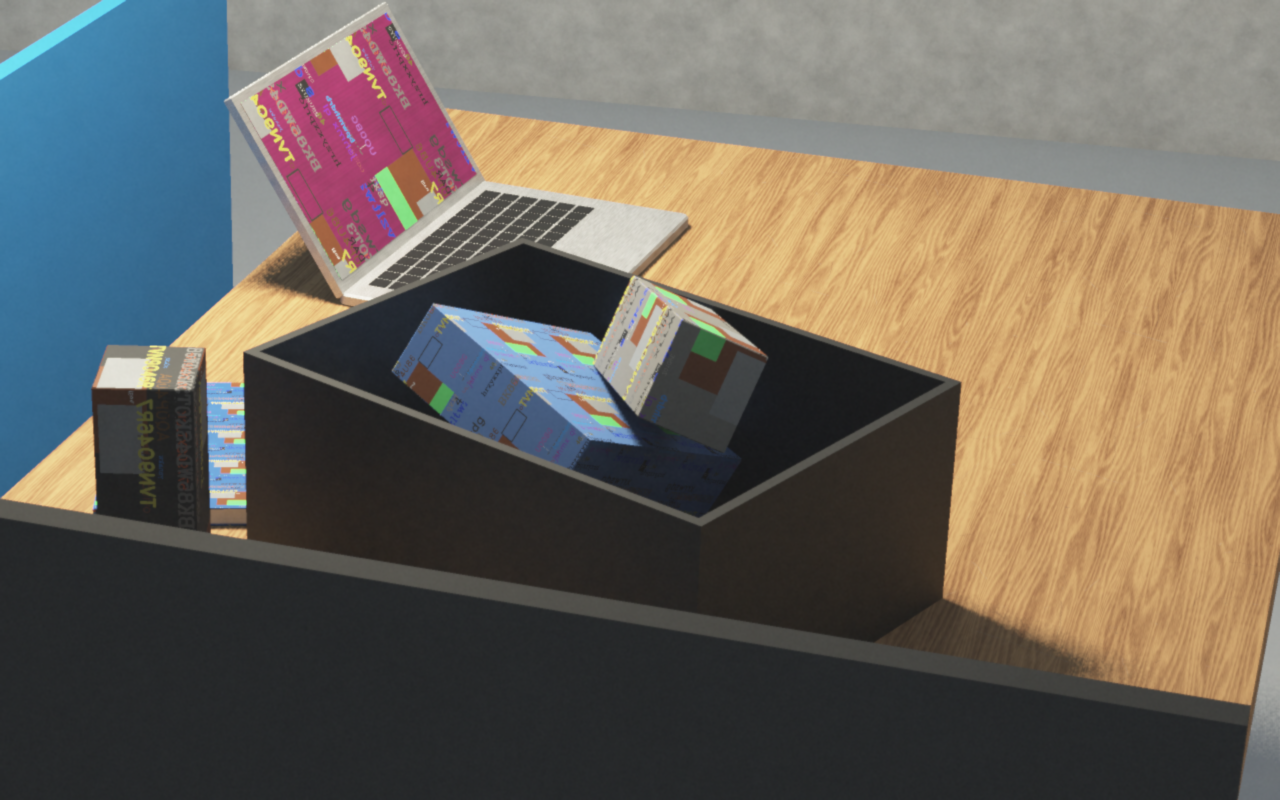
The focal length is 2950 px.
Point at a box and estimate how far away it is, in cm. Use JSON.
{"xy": [554, 405], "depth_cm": 200.0}
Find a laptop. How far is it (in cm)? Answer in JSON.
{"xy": [407, 172], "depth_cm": 272.8}
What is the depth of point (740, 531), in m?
1.871
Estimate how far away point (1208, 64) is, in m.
5.389
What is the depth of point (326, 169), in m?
2.616
